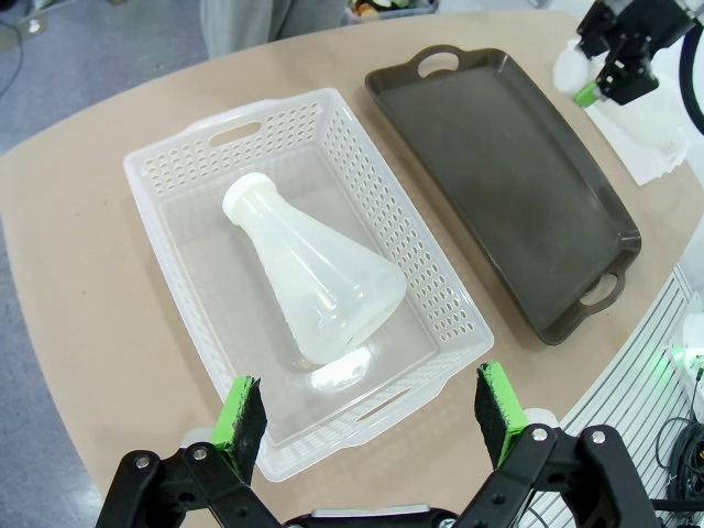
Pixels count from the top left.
Does the spot at (574,248) lie farther from the camera than the spot at (45,223)? Answer: Yep.
Could you check which is nearer to the camera, the spot at (62,365) or the spot at (309,174)? Answer: The spot at (62,365).
Note to self: check how much farther the spot at (64,447) is from the camera than the spot at (246,141). Answer: 22.4 inches.
Checking: how far is the spot at (528,440) from my camera right now? Answer: 3.4 inches.
Please determine how far apart the spot at (45,223) and the spot at (64,447) are. Answer: 40.9 inches.
